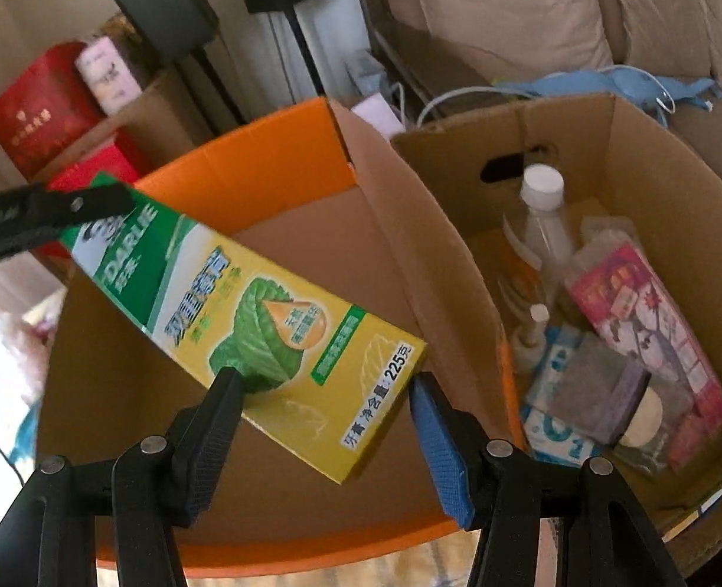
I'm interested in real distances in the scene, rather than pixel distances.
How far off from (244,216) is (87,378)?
0.608ft

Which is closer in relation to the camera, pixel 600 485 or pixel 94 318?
pixel 600 485

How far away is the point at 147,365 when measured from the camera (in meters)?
0.26

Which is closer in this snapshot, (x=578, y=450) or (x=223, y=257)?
(x=223, y=257)

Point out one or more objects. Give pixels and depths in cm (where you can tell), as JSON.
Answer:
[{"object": "clear plastic bottle", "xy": [542, 219]}, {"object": "long green-and-yellow cardboard toothpaste carton", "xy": [252, 313], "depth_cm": 12.5}, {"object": "orange-sided open cardboard box", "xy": [247, 148], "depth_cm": 24.8}]

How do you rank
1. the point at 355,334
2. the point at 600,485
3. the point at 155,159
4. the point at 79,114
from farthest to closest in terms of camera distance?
the point at 155,159, the point at 79,114, the point at 355,334, the point at 600,485

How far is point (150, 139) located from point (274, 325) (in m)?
0.66

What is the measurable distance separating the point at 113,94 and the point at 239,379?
691mm

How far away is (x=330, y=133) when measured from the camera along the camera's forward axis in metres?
0.25

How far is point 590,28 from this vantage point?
0.46m

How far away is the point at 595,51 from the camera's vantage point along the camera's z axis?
1.577 ft

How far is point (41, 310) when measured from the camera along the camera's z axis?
1.080 ft

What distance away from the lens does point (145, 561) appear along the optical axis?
38 millimetres

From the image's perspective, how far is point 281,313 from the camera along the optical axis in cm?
12.2

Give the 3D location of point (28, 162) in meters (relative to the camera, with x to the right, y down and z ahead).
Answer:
(-0.638, -0.251, 0.445)

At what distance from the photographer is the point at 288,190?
286 millimetres

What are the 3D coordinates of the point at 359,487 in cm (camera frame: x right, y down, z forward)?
(0.2, 11.3, 19.1)

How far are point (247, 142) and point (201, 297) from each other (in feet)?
0.53
